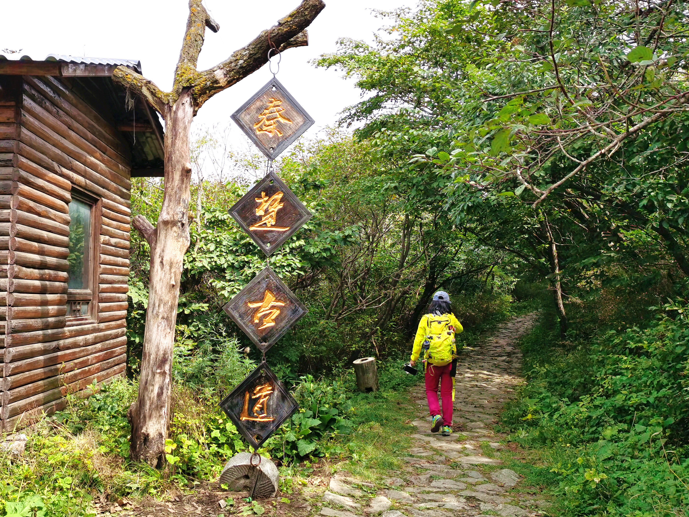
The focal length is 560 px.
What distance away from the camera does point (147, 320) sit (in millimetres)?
5761

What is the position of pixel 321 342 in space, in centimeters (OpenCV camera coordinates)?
(-46, 169, 1130)

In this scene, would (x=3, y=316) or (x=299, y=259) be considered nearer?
(x=3, y=316)

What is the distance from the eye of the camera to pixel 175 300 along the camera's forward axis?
577cm

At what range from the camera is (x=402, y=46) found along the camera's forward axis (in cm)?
1394

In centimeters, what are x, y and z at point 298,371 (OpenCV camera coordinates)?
(-95, 232, 1147)

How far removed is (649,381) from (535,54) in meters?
4.73

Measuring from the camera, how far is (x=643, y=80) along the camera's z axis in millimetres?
3851

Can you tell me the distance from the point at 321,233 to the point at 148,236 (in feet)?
18.0

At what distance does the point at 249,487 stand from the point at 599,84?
459cm

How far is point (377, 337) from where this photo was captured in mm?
12926

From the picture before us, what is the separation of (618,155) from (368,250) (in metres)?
5.71

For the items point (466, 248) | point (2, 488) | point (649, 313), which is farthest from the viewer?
point (466, 248)

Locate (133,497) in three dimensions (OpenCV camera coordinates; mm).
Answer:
(-1945, 2196, 5041)

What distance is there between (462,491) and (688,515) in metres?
2.33

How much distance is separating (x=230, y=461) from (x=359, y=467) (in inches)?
66.8

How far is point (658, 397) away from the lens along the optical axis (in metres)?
6.07

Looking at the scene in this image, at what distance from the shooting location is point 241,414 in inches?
216

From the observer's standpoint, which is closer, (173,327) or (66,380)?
(173,327)

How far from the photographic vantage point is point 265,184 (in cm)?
553

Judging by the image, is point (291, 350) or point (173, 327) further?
point (291, 350)

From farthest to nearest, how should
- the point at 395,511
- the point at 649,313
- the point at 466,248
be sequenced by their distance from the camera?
1. the point at 466,248
2. the point at 649,313
3. the point at 395,511

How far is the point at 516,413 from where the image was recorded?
8692mm
